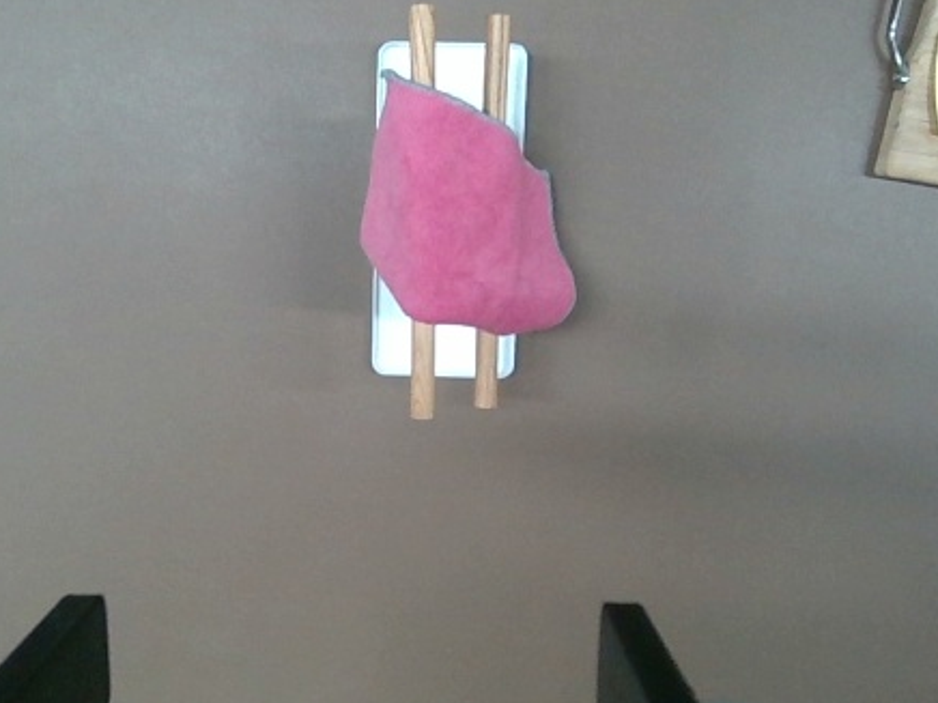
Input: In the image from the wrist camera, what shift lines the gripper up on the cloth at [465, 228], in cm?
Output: Adjust 4.3 cm to the right and 9.5 cm up.
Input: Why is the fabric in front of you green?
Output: It's pink, not green.
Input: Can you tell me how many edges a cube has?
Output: A cube has twelve edges.
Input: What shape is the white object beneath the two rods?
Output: It is a rectangle with rounded corners.
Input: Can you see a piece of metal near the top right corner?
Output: Yes, a bent metal piece.
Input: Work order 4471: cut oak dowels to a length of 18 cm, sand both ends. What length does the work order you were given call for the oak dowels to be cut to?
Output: The work order calls for the dowels to be cut to 18 cm.
